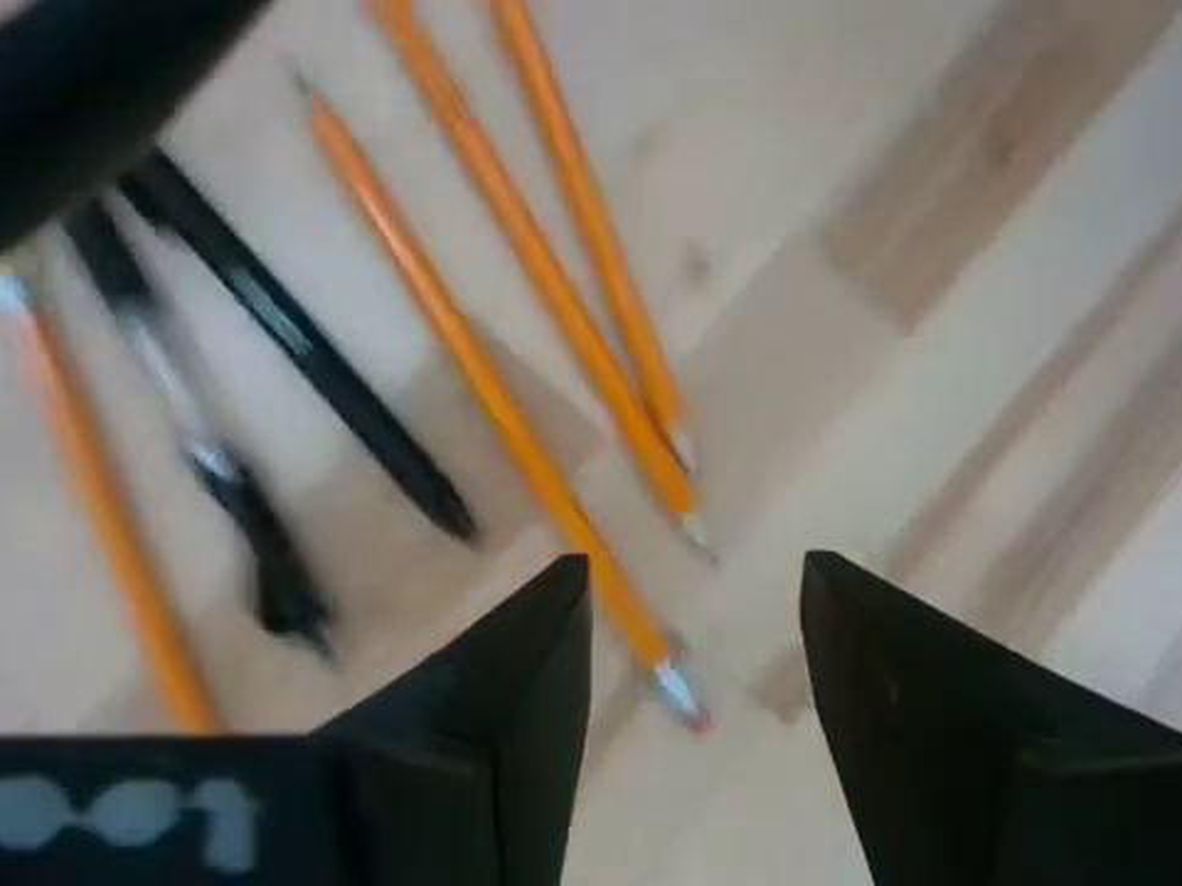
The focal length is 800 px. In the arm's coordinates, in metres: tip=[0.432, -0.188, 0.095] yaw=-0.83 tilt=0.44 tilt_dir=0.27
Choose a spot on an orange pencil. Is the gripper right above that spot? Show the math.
Orange pencil: pixel (624, 606)
Going straight down, the gripper lands at: (598, 541)
Error right in the image ≈ 0.006 m
Error up in the image ≈ -0.016 m
Image right, in the arm's axes = (cos(yaw), sin(yaw)) = (cos(-0.83), sin(-0.83)) = (0.675, -0.738)
Image up, in the arm's axes = (-sin(yaw), cos(yaw)) = (0.738, 0.675)
Move = error right × image right + error up × image up = 0.006 × (0.675, -0.738) + (-0.016) × (0.738, 0.675) = (-0.008, -0.015) m
Goal = tip + move = (0.432, -0.188) + (-0.008, -0.015) = (0.424, -0.203) m
Length of the move = √((-0.008)² + (-0.015)²) = 0.017 m
Lined up (within 0.02 m)? 0.017 < 0.02, so yes
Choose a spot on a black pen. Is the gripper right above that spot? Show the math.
Black pen: pixel (166, 198)
Going straight down, the gripper lands at: (598, 541)
Error right in the image ≈ -0.100 m
Error up in the image ≈ 0.080 m
Image right, in the arm's axes = (cos(yaw), sin(yaw)) = (cos(-0.83), sin(-0.83)) = (0.675, -0.738)
Image up, in the arm's axes = (-sin(yaw), cos(yaw)) = (0.738, 0.675)
Move = error right × image right + error up × image up = -0.100 × (0.675, -0.738) + 0.080 × (0.738, 0.675) = (-0.008, 0.128) m
Goal = tip + move = (0.432, -0.188) + (-0.008, 0.128) = (0.424, -0.060) m
Length of the move = √((-0.008)² + 0.128²) = 0.128 m
Lined up (within 0.02 m)? 0.128 ≥ 0.02, so no
